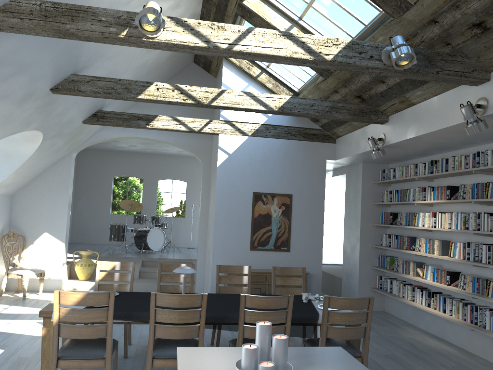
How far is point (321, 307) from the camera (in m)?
4.45
